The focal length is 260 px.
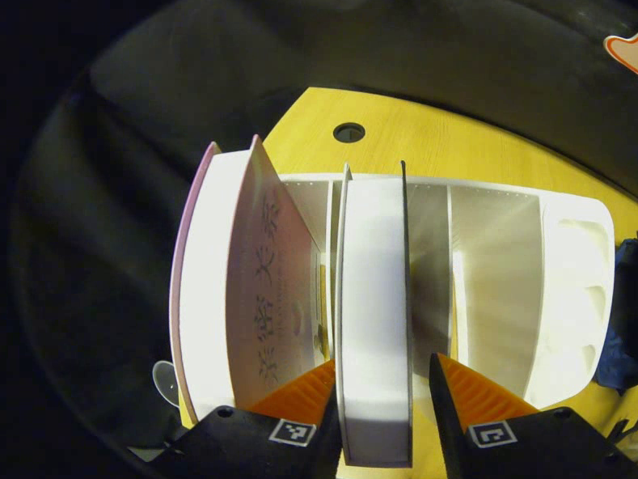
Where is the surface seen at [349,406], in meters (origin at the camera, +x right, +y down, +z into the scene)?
(0.007, 0.077, 0.085)

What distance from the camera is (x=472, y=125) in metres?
0.37

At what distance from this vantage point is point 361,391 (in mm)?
88

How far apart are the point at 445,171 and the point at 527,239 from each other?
0.20 m

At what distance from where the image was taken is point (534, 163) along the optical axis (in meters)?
0.33

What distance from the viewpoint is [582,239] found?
0.487ft

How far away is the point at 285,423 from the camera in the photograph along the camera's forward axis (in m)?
0.07

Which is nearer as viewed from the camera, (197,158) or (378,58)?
(378,58)

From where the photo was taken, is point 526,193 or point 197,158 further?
point 197,158

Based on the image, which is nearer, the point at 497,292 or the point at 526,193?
the point at 526,193

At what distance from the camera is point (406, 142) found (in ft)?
1.20

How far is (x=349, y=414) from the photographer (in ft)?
0.27

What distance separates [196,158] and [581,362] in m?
0.78

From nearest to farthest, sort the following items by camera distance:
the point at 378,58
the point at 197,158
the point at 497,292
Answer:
the point at 497,292 → the point at 378,58 → the point at 197,158

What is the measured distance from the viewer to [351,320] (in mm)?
104

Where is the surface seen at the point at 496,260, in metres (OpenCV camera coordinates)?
(0.195, 0.026, 0.236)

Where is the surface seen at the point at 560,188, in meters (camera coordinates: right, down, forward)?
(0.427, -0.122, 0.310)

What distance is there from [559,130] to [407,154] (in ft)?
0.99

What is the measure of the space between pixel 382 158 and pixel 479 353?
0.34 metres

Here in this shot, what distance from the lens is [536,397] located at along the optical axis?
4.90 inches

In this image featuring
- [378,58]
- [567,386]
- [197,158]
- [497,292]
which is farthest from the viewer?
[197,158]

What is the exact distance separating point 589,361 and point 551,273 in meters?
0.13

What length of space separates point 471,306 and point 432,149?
28.1cm
